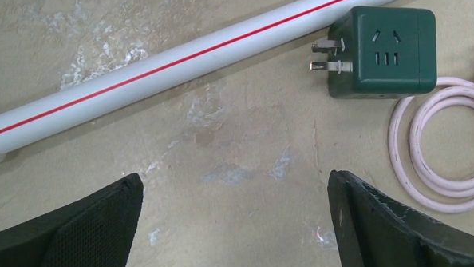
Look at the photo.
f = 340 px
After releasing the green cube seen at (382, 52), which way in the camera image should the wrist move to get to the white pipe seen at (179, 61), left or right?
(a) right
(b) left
b
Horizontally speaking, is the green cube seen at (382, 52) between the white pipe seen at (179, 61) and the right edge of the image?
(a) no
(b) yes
b
